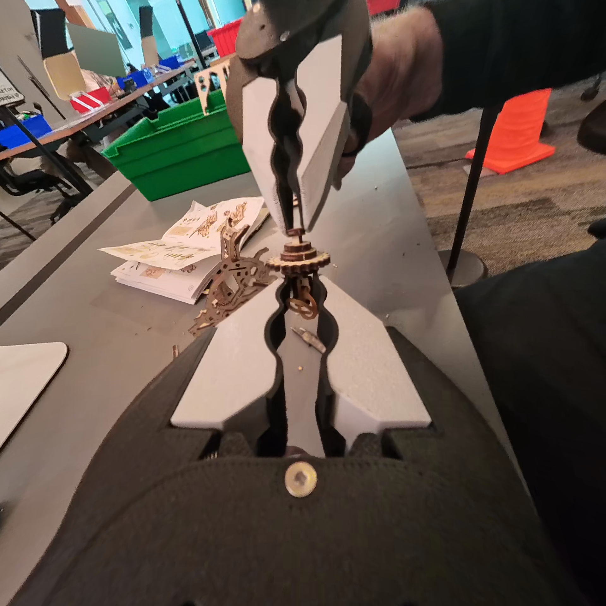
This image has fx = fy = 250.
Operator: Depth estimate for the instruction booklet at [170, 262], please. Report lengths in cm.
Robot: 27.9
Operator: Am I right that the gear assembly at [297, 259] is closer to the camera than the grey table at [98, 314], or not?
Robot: yes
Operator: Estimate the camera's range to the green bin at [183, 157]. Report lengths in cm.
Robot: 45.0
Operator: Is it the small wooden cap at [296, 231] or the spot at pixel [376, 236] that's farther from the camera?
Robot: spot at pixel [376, 236]
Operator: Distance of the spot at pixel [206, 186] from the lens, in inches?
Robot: 19.5
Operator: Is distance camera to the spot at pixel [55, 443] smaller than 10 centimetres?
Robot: no
